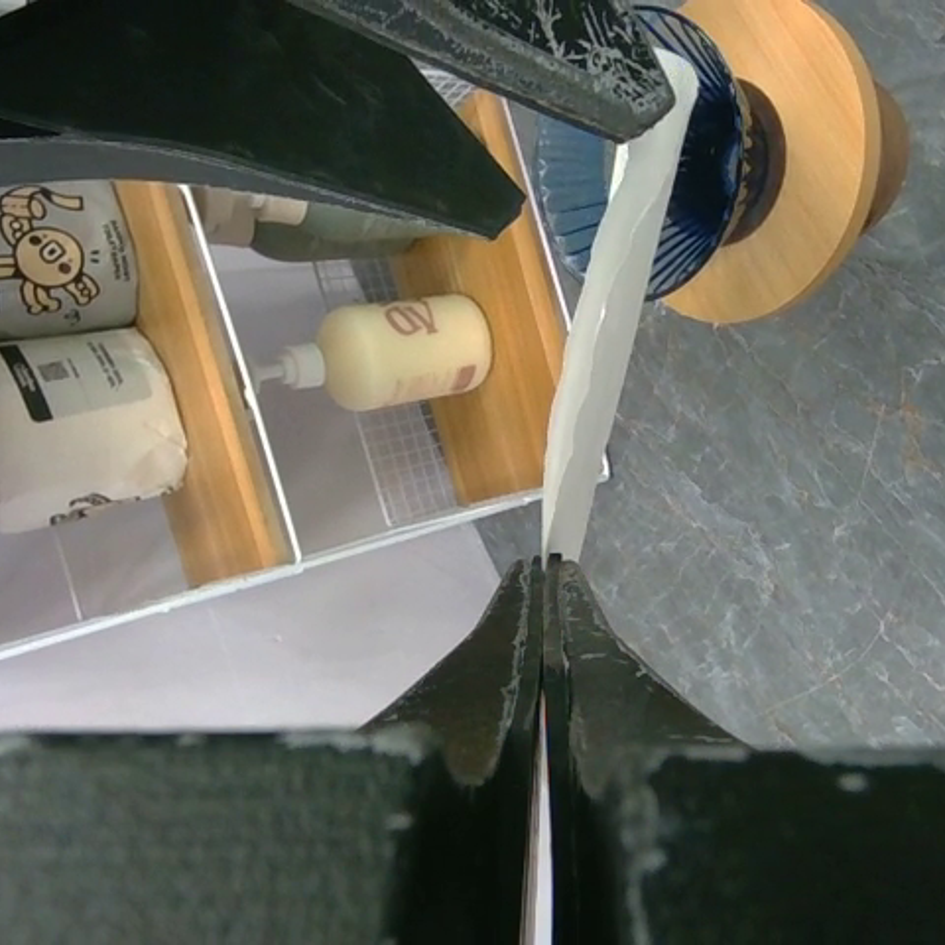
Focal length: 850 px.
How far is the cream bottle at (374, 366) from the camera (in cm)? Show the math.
True size ≈ 7.6 cm
Edges: (367, 303), (379, 409)
Size in pixels = sqrt((379 - 367)^2 + (409 - 303)^2) = 107 px
Depth = focal length * true size / size in pixels = 850 * 7.6 / 107 = 60.4 cm
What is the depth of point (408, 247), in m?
0.722
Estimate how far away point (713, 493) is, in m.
0.548
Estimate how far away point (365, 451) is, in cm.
72.2
